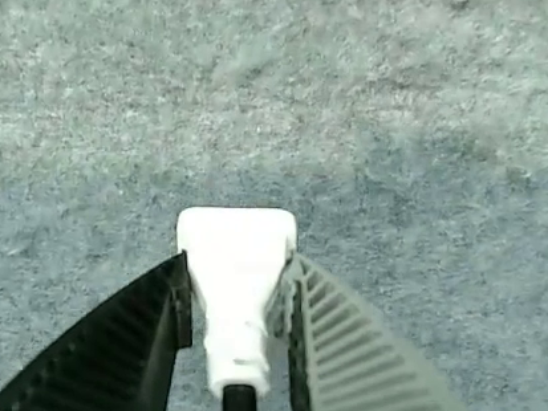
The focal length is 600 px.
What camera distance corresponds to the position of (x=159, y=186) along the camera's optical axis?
18.4cm

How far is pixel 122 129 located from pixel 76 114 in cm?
1.4

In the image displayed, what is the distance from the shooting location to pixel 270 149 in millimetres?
181

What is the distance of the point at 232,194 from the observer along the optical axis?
187mm

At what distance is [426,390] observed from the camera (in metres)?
0.09

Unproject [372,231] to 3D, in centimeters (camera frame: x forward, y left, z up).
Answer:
(19.5, -3.1, -0.8)

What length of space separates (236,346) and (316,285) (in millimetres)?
20

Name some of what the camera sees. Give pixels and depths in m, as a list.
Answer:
- white plug (236, 249): 0.133 m

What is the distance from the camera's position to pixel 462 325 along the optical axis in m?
0.21

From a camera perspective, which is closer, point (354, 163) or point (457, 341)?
point (354, 163)

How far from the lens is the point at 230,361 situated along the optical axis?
0.12 m

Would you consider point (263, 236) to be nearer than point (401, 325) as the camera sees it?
Yes

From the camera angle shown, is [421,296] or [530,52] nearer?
[530,52]

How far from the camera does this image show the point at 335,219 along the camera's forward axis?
0.631ft

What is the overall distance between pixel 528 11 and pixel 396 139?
4.9cm

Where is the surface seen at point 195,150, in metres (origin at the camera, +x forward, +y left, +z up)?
(0.180, 0.024, 0.017)

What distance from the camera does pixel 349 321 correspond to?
0.357 ft

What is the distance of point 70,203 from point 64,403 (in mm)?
109
